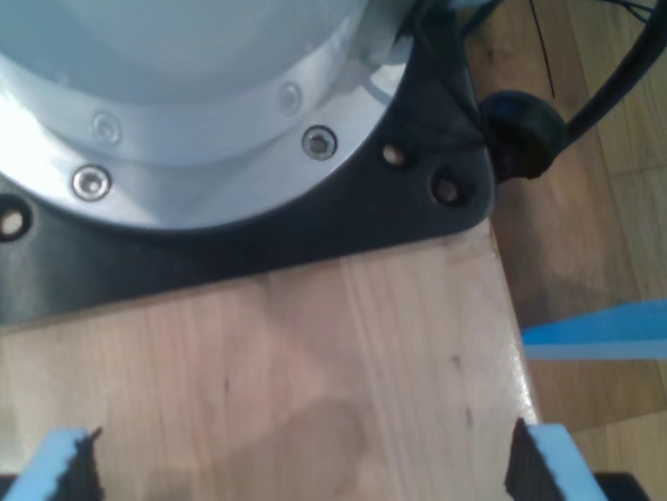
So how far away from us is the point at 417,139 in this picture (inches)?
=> It's about 6.9 in away.
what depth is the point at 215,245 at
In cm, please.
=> It's 16.3 cm away.
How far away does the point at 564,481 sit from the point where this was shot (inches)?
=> 4.2 in.
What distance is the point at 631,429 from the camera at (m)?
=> It's about 0.986 m away.
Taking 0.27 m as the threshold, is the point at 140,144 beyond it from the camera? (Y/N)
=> N
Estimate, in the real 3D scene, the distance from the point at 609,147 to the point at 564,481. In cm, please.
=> About 100.0 cm, straight-line.
